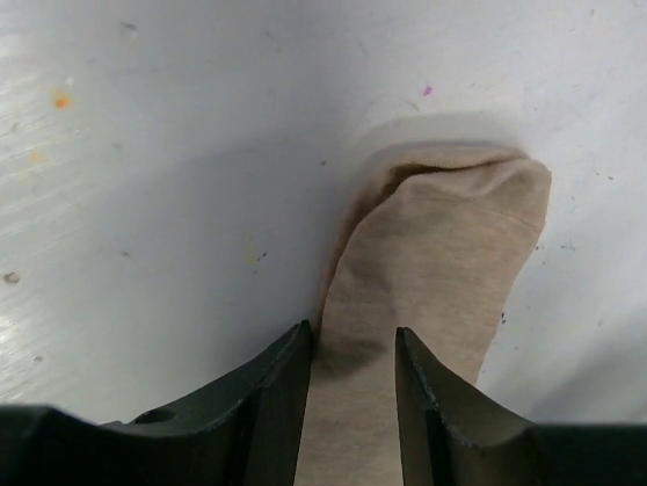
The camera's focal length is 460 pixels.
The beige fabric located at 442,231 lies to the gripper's right.
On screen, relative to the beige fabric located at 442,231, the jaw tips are lower.
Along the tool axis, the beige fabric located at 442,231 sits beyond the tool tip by 29 millimetres.
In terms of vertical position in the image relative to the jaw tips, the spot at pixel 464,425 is further down.
